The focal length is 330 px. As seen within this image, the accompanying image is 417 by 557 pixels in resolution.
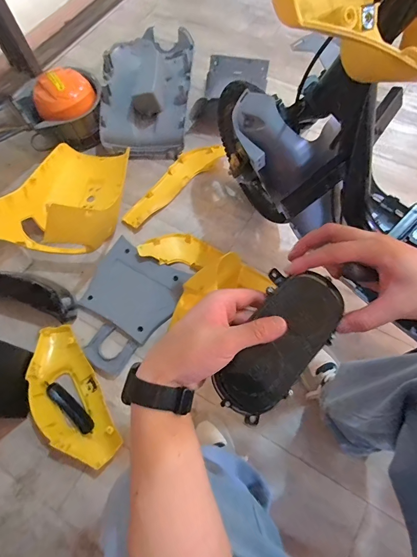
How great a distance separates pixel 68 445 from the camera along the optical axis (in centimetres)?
79.3

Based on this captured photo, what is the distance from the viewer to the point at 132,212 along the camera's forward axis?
3.550 ft

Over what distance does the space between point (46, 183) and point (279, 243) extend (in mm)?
766

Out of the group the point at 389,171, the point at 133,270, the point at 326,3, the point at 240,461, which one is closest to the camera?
the point at 326,3

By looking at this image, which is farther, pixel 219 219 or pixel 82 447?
pixel 219 219

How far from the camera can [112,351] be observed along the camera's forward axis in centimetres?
91.5

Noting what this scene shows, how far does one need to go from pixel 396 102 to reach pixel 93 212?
668mm

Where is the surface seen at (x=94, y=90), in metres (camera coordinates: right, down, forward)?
(-0.389, -0.642, 1.123)

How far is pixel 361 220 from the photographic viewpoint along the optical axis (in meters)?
0.733

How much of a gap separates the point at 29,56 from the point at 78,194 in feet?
2.212

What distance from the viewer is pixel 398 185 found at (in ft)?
3.696

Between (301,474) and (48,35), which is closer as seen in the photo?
(301,474)

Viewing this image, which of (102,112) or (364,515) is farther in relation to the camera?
(102,112)

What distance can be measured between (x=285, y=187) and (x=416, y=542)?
0.567 metres

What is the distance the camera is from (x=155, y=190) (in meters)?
1.122

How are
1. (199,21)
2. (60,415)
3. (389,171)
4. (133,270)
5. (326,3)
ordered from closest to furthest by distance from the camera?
(326,3) → (60,415) → (133,270) → (389,171) → (199,21)

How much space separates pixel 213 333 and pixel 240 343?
0.025m

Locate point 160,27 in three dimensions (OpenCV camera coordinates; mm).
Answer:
(-215, -1127, 1480)

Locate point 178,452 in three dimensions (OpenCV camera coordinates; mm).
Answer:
(-25, 146, 278)

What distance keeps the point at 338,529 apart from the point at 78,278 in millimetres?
930

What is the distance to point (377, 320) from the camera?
0.979 ft

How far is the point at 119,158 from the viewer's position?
1.165 meters

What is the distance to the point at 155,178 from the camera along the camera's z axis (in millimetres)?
1162
